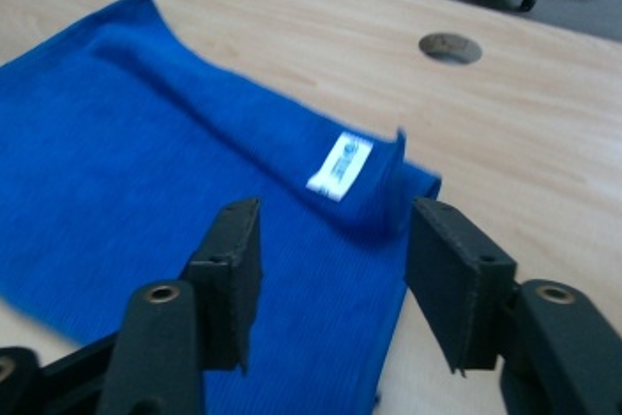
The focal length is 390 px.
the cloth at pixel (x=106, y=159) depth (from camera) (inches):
8.7
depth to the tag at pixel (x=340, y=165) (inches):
7.6
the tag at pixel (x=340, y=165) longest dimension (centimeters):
3.5
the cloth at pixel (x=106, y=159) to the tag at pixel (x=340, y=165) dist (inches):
5.3
